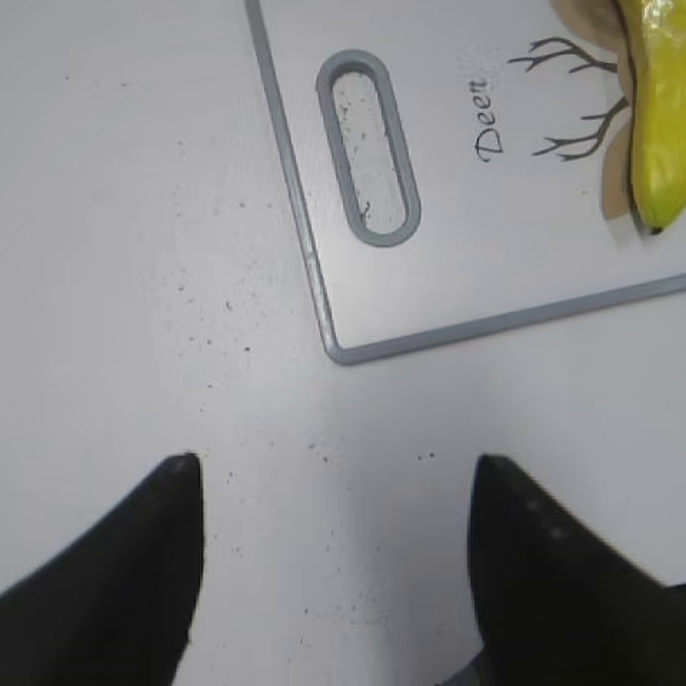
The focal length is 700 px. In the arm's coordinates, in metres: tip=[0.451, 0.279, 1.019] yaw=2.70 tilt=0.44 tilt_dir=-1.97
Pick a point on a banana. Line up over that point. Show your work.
Banana: pixel (670, 32)
Spot straight below the gripper: (337, 421)
Offset right in the image ~ 0.160 m
Offset up in the image ~ 0.193 m
Image right, in the arm's axes = (cos(yaw), sin(yaw)) = (cos(2.70), sin(2.70)) = (-0.904, 0.427)
Image up, in the arm's axes = (-sin(yaw), cos(yaw)) = (-0.427, -0.904)
Move = offset right * image right + offset up * image up = 0.160 * (-0.904, 0.427) + 0.193 * (-0.427, -0.904) = (-0.227, -0.106) m
Goal = tip + move = (0.451, 0.279) + (-0.227, -0.106) = (0.224, 0.173) m
Distance to move = sqrt((-0.227)**2 + (-0.106)**2) = 0.251 m
Lined up before the move (within 0.02 m)? 0.251 >= 0.02, so no
